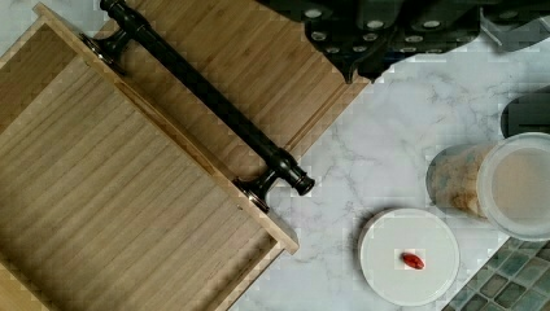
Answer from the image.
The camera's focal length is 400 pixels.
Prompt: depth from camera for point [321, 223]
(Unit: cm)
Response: approx. 51.8cm

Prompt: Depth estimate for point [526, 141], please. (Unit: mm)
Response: approx. 368mm

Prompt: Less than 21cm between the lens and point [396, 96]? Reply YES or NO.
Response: NO

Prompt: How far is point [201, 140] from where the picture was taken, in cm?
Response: approx. 50.6cm

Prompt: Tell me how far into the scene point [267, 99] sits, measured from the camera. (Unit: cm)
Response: approx. 50.6cm

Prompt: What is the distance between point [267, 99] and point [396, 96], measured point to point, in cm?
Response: approx. 16.6cm

